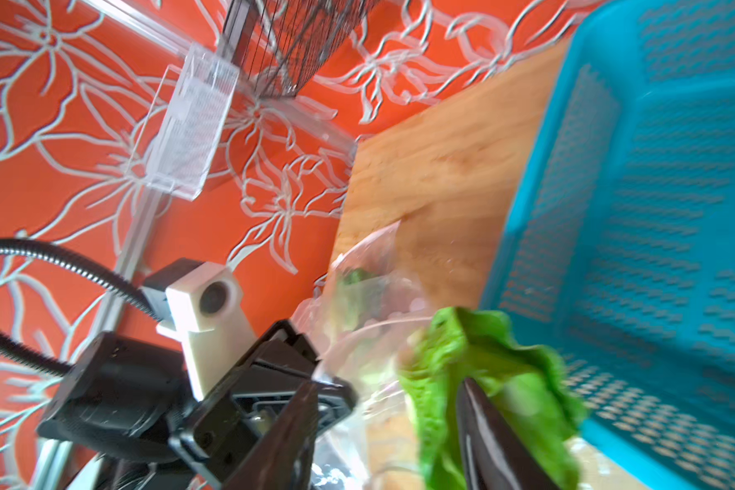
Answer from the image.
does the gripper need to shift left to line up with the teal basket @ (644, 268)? No.
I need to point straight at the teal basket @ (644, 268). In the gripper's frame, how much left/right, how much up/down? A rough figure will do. Right by 25 cm, down by 6 cm.
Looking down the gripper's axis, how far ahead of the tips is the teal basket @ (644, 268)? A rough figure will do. 17 cm.
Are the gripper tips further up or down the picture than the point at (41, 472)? Up.
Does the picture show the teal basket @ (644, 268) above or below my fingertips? Above.
